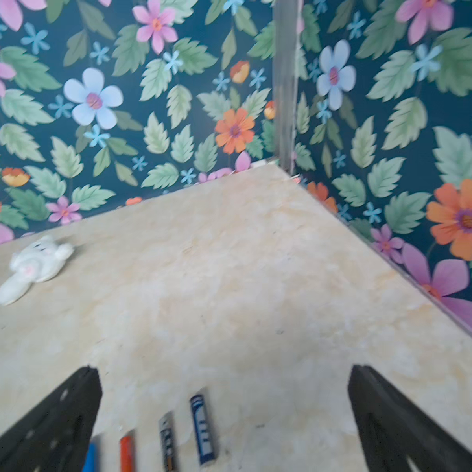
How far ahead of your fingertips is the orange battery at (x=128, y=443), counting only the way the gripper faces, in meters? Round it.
The orange battery at (x=128, y=443) is 0.07 meters ahead.
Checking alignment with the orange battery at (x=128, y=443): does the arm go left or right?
Left, that's it.
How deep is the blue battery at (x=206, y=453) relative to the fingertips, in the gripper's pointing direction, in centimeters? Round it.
Approximately 5 centimeters.
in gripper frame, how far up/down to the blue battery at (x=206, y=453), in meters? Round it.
Move the gripper 0.16 meters down.
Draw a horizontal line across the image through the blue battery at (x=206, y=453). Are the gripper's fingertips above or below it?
The gripper's fingertips appear above the blue battery at (x=206, y=453) in the image.
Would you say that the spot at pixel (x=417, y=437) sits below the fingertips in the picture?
Yes.
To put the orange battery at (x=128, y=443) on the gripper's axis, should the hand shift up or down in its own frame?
The gripper should go down.
